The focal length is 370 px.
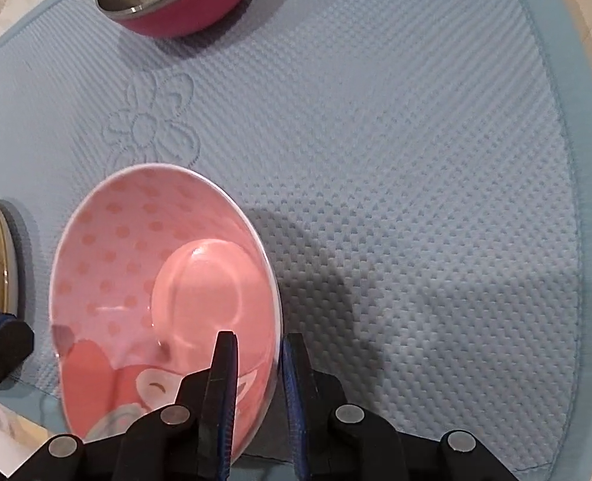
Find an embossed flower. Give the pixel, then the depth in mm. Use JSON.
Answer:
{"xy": [154, 121], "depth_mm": 235}

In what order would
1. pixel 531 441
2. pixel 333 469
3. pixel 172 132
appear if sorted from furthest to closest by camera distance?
pixel 172 132, pixel 531 441, pixel 333 469

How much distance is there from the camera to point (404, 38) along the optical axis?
0.192 metres

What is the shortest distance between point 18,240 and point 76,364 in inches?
8.27

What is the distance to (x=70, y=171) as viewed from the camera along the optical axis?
0.255 m

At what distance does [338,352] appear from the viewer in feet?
0.592

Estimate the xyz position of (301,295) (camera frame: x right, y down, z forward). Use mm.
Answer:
(3, 28, 190)

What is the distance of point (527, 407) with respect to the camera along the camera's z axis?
0.484 ft

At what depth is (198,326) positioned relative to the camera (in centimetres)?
18.4

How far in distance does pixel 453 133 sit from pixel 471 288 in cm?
8.1

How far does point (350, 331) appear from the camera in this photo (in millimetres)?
180

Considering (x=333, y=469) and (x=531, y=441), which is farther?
(x=531, y=441)

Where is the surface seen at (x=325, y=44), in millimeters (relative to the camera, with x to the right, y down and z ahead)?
(21, -122, 206)

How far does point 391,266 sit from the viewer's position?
0.588 ft

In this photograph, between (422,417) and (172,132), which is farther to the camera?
(172,132)

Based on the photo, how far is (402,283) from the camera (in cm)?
17.6

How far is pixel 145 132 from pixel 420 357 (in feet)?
0.737

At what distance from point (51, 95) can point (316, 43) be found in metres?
0.262
